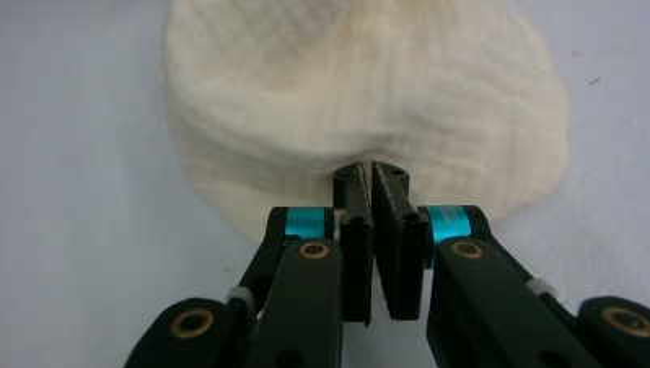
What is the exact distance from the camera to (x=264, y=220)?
3.94 inches

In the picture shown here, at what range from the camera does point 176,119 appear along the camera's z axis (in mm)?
123

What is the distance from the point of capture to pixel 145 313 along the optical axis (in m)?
0.108

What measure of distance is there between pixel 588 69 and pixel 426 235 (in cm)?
11.1

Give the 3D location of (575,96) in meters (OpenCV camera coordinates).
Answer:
(0.091, -0.032, 0.126)

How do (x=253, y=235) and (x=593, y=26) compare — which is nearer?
(x=253, y=235)

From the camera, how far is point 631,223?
4.13 inches

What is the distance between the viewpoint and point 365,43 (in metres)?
0.131

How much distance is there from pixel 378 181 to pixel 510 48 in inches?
2.91

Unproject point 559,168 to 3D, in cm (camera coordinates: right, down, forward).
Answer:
(7.7, -0.5, 11.4)

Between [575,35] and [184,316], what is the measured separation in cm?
16.8

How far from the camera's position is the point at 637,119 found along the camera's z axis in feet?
0.393

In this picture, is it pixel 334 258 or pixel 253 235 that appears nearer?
pixel 334 258

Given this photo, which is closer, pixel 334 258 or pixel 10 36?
pixel 334 258

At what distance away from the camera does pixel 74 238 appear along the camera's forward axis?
121 millimetres

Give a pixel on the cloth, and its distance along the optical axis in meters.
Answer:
[360,83], 0.119 meters

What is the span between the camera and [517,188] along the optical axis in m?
0.098

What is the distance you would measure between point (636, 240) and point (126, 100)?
186 mm
